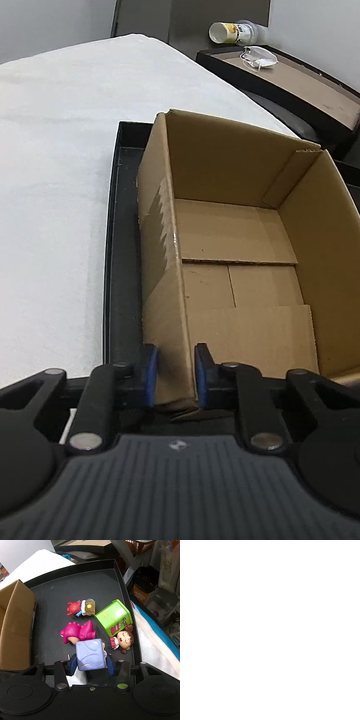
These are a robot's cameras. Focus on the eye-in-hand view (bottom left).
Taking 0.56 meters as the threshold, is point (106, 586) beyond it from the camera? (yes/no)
No
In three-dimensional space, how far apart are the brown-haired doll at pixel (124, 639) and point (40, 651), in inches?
It's about 7.3 inches.
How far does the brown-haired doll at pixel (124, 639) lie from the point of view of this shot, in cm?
It's 16.8 centimeters away.
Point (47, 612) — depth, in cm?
It's about 25.0 centimeters away.
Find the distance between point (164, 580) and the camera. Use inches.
14.2 inches from the camera.
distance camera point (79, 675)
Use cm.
Point (79, 675) sits about 17.1 centimeters away.
